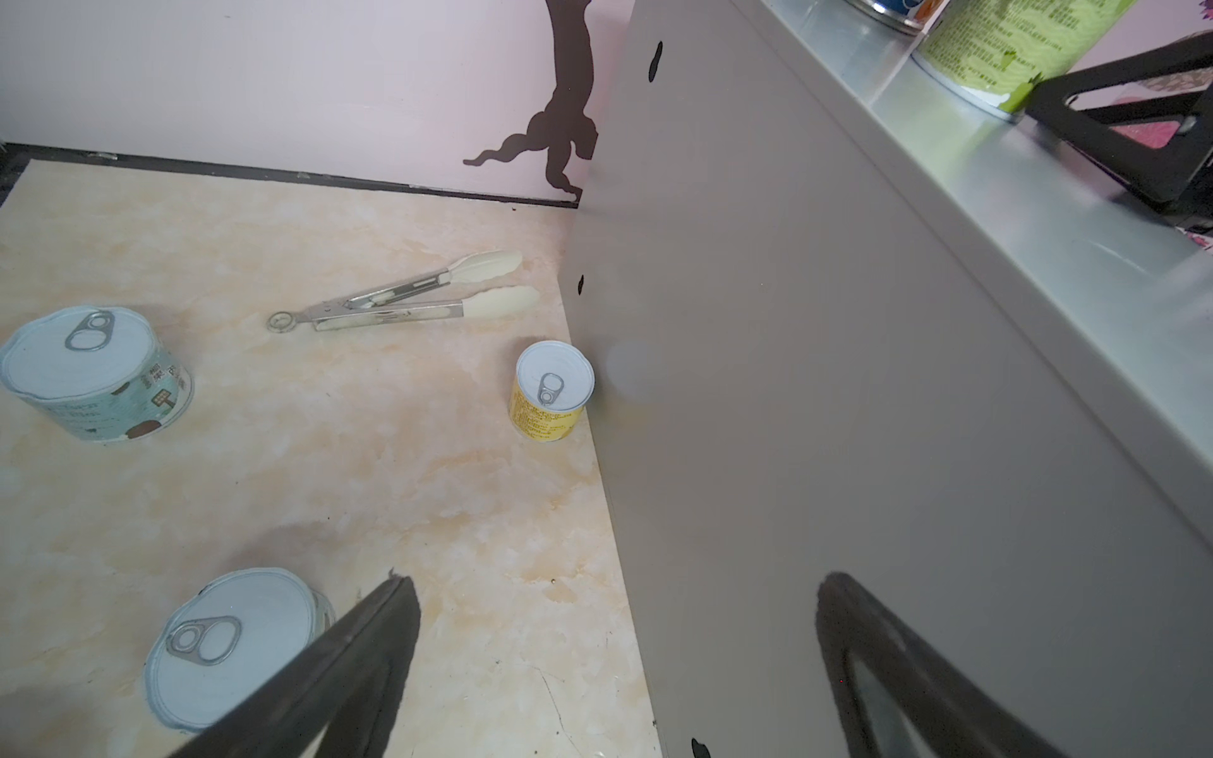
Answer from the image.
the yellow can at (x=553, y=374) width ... 2.7 in
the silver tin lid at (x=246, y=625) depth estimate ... 9.5 in
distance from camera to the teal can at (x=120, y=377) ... 11.3 in
